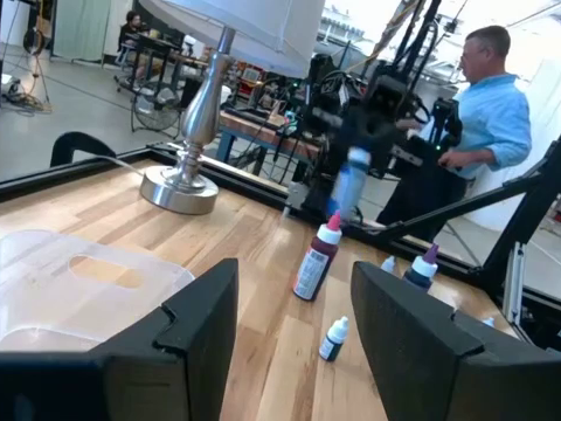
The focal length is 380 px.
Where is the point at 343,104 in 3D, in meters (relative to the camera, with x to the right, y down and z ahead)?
(0.090, -0.154, 0.555)

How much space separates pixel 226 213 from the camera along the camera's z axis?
0.666 m

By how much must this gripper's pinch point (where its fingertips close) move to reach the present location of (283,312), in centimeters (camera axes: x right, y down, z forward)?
(-0.3, 10.0, 33.5)

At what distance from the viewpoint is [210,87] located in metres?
0.572

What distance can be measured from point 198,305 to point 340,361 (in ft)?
1.189

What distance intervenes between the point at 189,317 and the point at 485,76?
2102 mm

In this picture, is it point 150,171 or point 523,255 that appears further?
point 523,255

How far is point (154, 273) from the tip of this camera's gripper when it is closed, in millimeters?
352

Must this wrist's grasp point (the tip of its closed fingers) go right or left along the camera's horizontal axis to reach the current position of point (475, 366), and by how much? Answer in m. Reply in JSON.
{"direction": "right", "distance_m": 0.023}

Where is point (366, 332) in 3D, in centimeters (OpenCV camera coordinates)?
(2.1, 3.1, 9.5)

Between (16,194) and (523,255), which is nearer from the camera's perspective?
(16,194)

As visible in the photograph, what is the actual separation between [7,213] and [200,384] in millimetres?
473

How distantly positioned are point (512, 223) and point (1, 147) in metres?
3.223

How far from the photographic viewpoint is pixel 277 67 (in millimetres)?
534

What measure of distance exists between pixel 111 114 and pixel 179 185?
4222mm

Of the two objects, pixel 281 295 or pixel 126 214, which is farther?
pixel 126 214

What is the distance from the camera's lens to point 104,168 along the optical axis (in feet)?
2.120

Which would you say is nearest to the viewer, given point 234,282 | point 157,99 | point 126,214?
point 234,282

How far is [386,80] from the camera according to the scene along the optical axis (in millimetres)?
531

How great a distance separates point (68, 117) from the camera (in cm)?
360.6

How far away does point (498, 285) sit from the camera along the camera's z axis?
752 millimetres

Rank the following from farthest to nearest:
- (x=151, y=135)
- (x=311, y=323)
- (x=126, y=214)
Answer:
(x=151, y=135), (x=126, y=214), (x=311, y=323)

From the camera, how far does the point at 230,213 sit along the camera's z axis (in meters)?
0.673

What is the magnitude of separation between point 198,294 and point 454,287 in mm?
747

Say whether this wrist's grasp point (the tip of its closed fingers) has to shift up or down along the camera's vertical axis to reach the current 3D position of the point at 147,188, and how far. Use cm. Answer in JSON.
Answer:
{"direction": "up", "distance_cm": 5.4}

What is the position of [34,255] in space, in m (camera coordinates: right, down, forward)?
(-0.253, 0.046, 0.377)

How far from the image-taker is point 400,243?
0.798 metres
